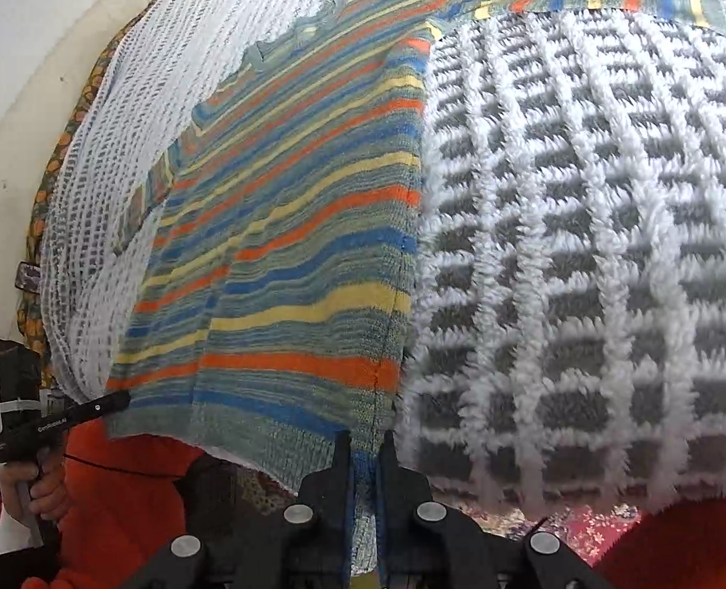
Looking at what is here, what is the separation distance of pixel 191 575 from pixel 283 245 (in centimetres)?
21.3

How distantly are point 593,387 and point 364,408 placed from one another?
0.09m

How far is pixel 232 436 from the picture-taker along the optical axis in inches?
7.69

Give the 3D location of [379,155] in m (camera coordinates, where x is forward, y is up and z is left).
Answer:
(0.213, 0.087, -0.010)

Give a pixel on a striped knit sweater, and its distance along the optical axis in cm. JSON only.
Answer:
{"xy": [285, 250], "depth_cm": 23.6}

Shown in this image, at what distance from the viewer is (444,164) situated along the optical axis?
8.05 inches

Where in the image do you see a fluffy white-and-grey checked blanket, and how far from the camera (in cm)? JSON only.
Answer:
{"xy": [622, 238], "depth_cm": 12.9}

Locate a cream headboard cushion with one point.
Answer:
(2, 167)

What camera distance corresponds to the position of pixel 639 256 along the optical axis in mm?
123

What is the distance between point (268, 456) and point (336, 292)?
9.0 cm

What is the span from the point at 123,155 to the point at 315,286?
0.87m

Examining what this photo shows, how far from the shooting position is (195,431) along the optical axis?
232 millimetres

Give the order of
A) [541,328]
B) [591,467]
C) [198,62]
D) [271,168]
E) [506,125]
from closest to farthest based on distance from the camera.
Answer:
[591,467]
[541,328]
[506,125]
[271,168]
[198,62]

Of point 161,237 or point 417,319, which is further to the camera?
point 161,237

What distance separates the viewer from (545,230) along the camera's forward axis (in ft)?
0.51

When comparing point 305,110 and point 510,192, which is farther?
point 305,110

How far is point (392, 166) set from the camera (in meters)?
0.20

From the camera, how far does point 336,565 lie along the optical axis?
0.06m

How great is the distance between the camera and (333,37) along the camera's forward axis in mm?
346

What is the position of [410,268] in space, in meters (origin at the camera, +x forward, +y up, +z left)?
(0.164, 0.012, -0.021)
